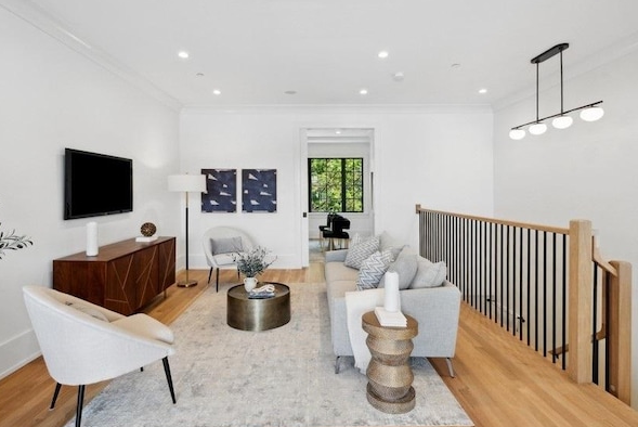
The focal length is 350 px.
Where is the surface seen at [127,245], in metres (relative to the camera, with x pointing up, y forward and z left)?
(-0.36, 3.87, 2.14)

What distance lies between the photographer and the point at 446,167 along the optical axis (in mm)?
6116

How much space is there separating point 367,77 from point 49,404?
14.6 ft

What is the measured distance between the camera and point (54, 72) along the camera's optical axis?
3116 mm

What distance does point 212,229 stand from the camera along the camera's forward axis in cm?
540

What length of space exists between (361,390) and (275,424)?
64 centimetres

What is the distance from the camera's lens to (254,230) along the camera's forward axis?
6.11 metres

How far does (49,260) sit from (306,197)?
3.87 metres

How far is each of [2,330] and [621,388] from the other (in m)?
4.49

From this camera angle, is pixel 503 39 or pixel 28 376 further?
pixel 503 39

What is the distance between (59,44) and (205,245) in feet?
8.93

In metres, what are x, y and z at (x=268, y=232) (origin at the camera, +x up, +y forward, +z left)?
(-0.34, 6.12, 0.90)

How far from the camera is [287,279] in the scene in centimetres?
546

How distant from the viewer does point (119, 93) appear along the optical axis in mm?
4167

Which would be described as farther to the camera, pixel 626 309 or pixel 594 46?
pixel 594 46

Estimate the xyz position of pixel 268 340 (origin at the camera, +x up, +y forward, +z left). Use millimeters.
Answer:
(-1151, 3135, 460)

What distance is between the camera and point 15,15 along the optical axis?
2.71 meters

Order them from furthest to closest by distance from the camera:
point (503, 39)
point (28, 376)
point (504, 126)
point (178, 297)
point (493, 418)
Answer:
point (504, 126) > point (178, 297) > point (503, 39) > point (28, 376) > point (493, 418)

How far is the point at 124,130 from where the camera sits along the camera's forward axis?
427 centimetres

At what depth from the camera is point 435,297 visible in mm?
2477

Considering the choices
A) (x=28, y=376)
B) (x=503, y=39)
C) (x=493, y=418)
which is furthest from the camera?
(x=503, y=39)

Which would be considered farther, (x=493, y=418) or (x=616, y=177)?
(x=616, y=177)

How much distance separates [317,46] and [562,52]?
2666mm
